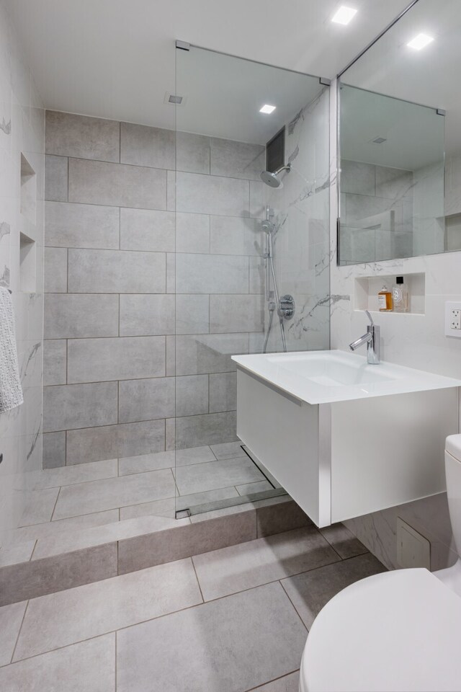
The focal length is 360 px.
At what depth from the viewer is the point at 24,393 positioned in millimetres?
1906

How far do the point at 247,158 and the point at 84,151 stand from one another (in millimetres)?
1242

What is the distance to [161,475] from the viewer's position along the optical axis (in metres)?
2.27

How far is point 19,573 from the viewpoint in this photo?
1.45m

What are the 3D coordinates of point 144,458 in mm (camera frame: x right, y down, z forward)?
(-599, 779, 2521)

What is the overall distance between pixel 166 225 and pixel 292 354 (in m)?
1.39

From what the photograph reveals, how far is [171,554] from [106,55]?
2434 millimetres

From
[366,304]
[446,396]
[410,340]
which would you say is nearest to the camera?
[446,396]

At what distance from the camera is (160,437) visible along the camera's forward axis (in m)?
2.62

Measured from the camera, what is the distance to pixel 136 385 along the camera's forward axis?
2568 millimetres

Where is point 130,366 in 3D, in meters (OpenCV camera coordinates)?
(-0.70, 0.14, 2.55)

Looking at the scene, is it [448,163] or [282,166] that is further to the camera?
[282,166]

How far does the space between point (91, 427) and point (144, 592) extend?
1.24m

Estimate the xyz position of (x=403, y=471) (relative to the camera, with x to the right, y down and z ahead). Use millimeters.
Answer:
(556, 403, 1167)

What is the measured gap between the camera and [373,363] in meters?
1.59

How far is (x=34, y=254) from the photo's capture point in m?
2.14

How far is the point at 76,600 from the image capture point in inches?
57.7

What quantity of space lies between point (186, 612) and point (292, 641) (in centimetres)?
41

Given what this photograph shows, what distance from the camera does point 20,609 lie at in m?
1.42

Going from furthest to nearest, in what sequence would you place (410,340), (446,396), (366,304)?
1. (366,304)
2. (410,340)
3. (446,396)

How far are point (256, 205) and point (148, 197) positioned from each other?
1.07m

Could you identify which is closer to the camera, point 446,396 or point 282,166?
point 446,396
